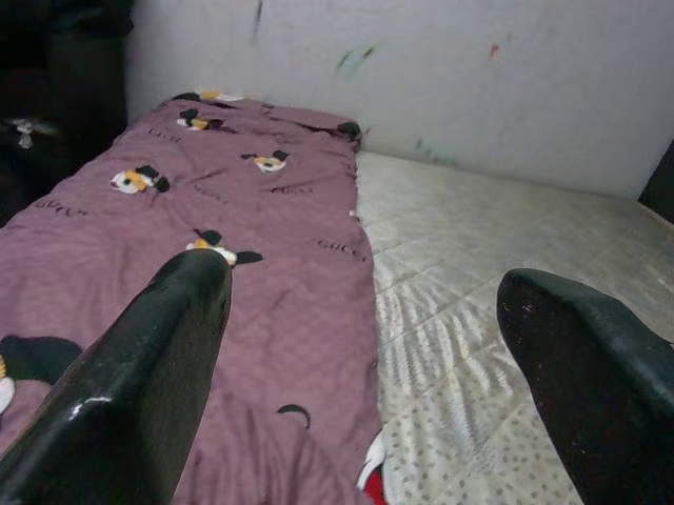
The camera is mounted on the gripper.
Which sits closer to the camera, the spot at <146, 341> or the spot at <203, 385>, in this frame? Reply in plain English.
Of the spot at <146, 341> and the spot at <203, 385>, nearest the camera position is the spot at <146, 341>.
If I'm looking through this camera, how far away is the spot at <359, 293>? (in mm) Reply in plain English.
The depth of the spot at <359, 293> is 731 mm.
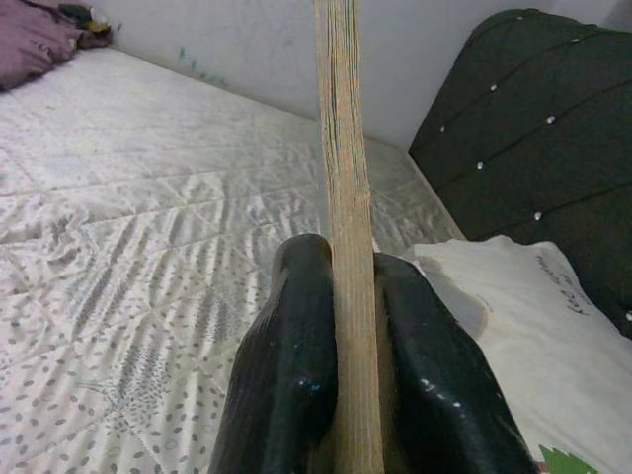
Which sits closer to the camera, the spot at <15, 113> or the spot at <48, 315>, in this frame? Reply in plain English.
Of the spot at <15, 113> and the spot at <48, 315>, nearest the camera position is the spot at <48, 315>.
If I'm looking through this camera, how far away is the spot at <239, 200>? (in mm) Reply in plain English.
The depth of the spot at <239, 200> is 832 mm.
